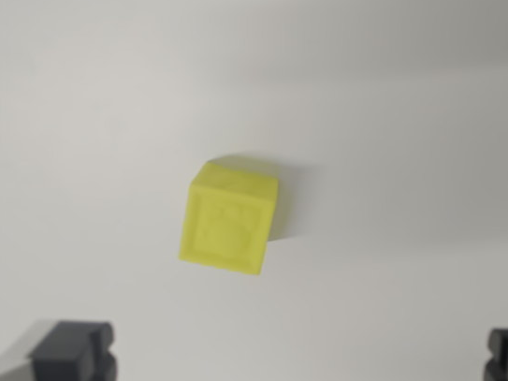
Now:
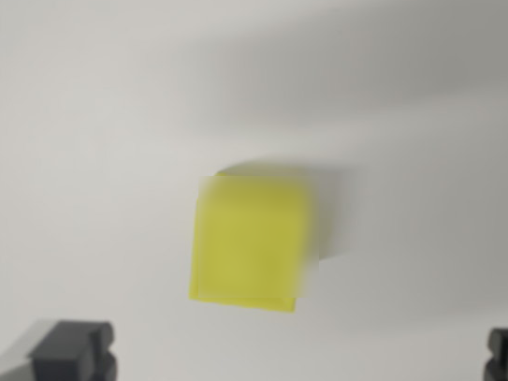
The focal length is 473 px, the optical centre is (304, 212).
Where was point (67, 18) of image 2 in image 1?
[94, 27]
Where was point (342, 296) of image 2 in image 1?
[301, 267]
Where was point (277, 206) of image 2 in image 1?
[252, 192]
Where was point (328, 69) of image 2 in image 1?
[301, 87]
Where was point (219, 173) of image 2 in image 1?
[208, 162]
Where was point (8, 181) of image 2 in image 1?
[35, 154]
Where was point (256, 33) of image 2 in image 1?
[246, 53]
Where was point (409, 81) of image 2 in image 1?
[364, 102]
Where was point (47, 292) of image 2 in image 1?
[60, 247]
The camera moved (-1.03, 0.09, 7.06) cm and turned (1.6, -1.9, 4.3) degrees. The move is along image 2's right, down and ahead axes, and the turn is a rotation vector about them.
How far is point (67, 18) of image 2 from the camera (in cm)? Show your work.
In image 1: (94, 27)
Lens distortion: small
Corrected for the turn = (94, 27) rotated by (-1.6, 1.9, -4.3) degrees = (102, 60)
Disparity in y = 60 - 18 = 42 px
Pixels from centre = 60 - 212 = -152 px
Depth = (focal length × move down - pixels from centre × move ahead) / disparity = (473 × 0.09 - (-152) × 7.06) / 42 = (42.57 - (-1073.12)) / 42 = 1115.69 / 42 = 26.6 cm
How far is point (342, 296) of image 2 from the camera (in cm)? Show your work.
In image 1: (301, 267)
Lens distortion: small
Corrected for the turn = (301, 267) rotated by (-1.6, 1.9, -4.3) degrees = (321, 280)
Disparity in x = 321 - 342 = -21 px
Pixels from centre = 321 - 304 = 17 px
Depth = (focal length × move right - pixels from centre × move ahead) / disparity = (473 × (-1.03) - 17 × 7.06) / (-21) = (-487.19 - 120.02) / (-21) = -607.21 / (-21) = 28.9 cm
